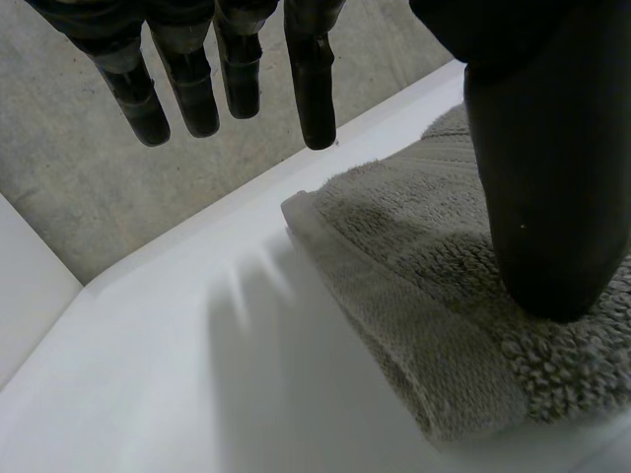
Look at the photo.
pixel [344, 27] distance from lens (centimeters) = 56.0
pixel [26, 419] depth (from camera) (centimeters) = 23.5
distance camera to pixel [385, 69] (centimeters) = 59.3
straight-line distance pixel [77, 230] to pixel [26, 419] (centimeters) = 35.6
